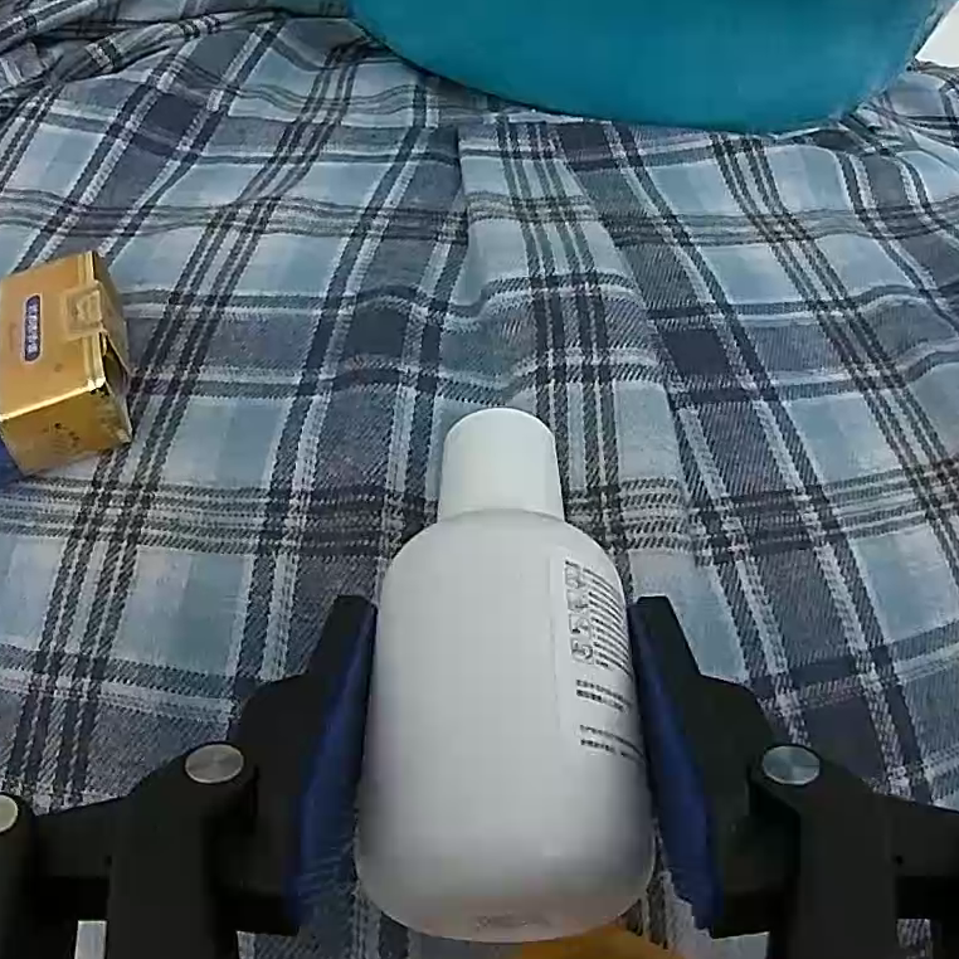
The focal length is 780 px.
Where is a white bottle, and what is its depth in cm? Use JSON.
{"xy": [505, 779], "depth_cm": 8.3}
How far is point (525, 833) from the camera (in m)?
0.079
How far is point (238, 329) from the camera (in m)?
0.189
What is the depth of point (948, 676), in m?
0.138
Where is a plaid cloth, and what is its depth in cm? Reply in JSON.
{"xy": [896, 393], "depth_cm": 19.1}
